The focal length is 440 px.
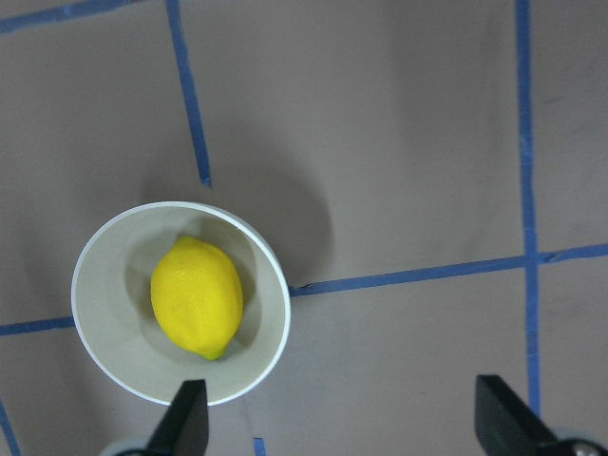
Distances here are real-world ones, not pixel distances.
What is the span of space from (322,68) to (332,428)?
1.010ft

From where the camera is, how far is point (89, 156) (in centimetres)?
34.9

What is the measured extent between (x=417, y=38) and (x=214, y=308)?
0.795ft

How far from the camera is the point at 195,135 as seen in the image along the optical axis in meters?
0.34

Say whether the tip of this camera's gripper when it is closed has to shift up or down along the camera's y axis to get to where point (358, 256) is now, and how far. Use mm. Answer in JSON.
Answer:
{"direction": "up", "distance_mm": 36}

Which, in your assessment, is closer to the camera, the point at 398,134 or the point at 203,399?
the point at 203,399

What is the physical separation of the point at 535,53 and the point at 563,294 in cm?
18.8

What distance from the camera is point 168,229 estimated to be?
1.170ft

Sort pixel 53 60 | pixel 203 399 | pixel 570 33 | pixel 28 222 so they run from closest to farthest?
pixel 203 399 < pixel 570 33 < pixel 53 60 < pixel 28 222

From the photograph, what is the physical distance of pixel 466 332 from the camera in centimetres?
36.7

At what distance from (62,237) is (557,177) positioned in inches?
15.77

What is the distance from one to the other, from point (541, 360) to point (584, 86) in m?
0.22

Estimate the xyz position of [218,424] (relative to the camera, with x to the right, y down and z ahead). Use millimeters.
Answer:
(-80, 180, 407)

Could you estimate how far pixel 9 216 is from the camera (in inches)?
14.62

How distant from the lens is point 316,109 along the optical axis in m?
0.33

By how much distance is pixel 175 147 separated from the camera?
342 millimetres

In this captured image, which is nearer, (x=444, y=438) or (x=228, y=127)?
(x=228, y=127)

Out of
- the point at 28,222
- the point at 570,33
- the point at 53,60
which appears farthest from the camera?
the point at 28,222

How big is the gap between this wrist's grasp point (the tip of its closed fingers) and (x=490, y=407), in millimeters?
52

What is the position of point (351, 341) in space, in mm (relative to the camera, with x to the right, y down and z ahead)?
(40, 95, 375)

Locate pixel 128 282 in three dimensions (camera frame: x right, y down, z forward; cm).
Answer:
(-14.2, 4.3, 35.5)

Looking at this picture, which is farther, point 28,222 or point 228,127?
point 28,222

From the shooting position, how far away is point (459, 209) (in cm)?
34.1

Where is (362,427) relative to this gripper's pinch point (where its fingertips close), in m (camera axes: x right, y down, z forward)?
(0.039, 0.121, 0.236)

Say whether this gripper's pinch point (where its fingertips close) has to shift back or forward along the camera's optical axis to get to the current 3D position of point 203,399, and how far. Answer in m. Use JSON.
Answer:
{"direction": "back", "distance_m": 0.019}

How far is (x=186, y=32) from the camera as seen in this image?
0.32m

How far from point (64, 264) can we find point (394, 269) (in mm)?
281
